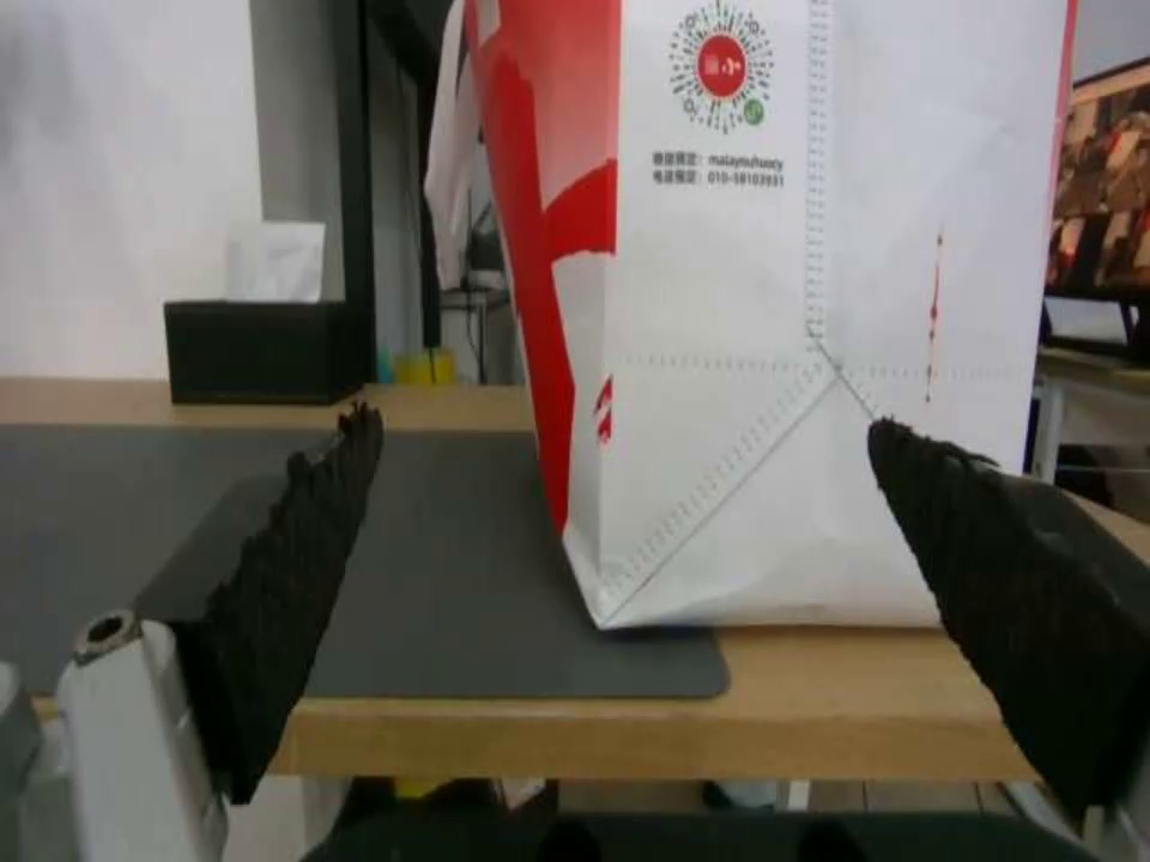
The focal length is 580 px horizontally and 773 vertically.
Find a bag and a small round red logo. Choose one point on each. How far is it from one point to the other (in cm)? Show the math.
Bag: pixel (776, 207), depth ≈ 25.1 cm
Small round red logo: pixel (720, 55), depth ≈ 24.7 cm
Gap in the image plane ≈ 5.5 cm
Depth gap = 25.1 − 24.7 = 0.4 cm
Total distance = √(gap in the image plane² + depth gap²) = √(5.5² + 0.4²) = 5.5 cm
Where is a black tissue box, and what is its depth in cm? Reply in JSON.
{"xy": [234, 351], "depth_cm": 70.5}
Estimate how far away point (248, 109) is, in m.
0.801
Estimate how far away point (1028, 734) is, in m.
0.083
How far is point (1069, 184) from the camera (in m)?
1.171
